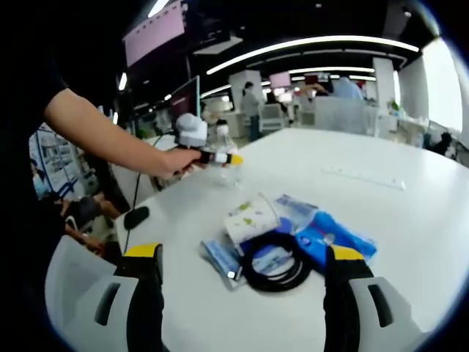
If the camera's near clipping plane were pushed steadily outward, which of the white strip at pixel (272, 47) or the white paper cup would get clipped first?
The white paper cup
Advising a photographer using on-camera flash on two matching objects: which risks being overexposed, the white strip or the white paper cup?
The white paper cup
